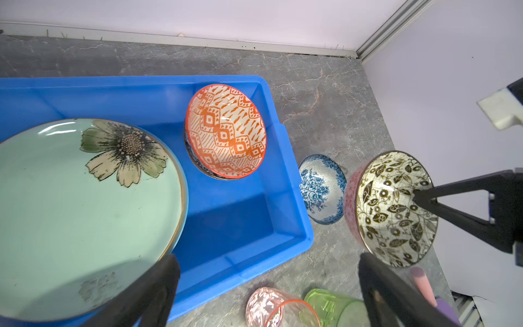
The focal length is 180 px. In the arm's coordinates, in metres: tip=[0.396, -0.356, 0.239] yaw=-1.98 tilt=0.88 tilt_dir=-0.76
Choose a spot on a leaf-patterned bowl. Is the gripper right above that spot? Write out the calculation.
Leaf-patterned bowl: pixel (395, 227)
Spot straight below the gripper: (209, 243)
Offset right in the picture ≈ 0.211 m
Offset up in the picture ≈ 0.019 m
Picture right, in the arm's axes = (cos(yaw), sin(yaw)) = (cos(-1.98), sin(-1.98)) = (-0.398, -0.917)
Picture up, in the arm's axes = (-sin(yaw), cos(yaw)) = (0.917, -0.398)
Move = offset right * picture right + offset up * picture up = 0.211 * (-0.398, -0.917) + 0.019 * (0.917, -0.398) = (-0.067, -0.201) m
New position = tip + move = (0.396, -0.356) + (-0.067, -0.201) = (0.329, -0.557) m
Distance to move = sqrt((-0.067)^2 + (-0.201)^2) = 0.212 m
Lined up (within 0.02 m)? 0.212 >= 0.02, so no
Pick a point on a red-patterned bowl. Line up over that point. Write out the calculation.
Red-patterned bowl: pixel (226, 135)
Spot straight below the gripper: (209, 243)
Offset right in the picture ≈ 0.005 m
Offset up in the picture ≈ 0.149 m
Picture right, in the arm's axes = (cos(yaw), sin(yaw)) = (cos(-1.98), sin(-1.98)) = (-0.398, -0.917)
Picture up, in the arm's axes = (-sin(yaw), cos(yaw)) = (0.917, -0.398)
Move = offset right * picture right + offset up * picture up = 0.005 * (-0.398, -0.917) + 0.149 * (0.917, -0.398) = (0.135, -0.064) m
New position = tip + move = (0.396, -0.356) + (0.135, -0.064) = (0.531, -0.420) m
Distance to move = sqrt(0.135^2 + (-0.064)^2) = 0.149 m
Lined up before the move (within 0.02 m)? 0.149 >= 0.02, so no
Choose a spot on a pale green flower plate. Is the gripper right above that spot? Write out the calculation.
Pale green flower plate: pixel (93, 185)
Spot straight below the gripper: (209, 243)
Offset right in the picture ≈ -0.146 m
Offset up in the picture ≈ 0.066 m
Picture right, in the arm's axes = (cos(yaw), sin(yaw)) = (cos(-1.98), sin(-1.98)) = (-0.398, -0.917)
Picture up, in the arm's axes = (-sin(yaw), cos(yaw)) = (0.917, -0.398)
Move = offset right * picture right + offset up * picture up = -0.146 * (-0.398, -0.917) + 0.066 * (0.917, -0.398) = (0.119, 0.108) m
New position = tip + move = (0.396, -0.356) + (0.119, 0.108) = (0.515, -0.248) m
Distance to move = sqrt(0.119^2 + 0.108^2) = 0.161 m
Lined up (within 0.02 m)? 0.161 >= 0.02, so no
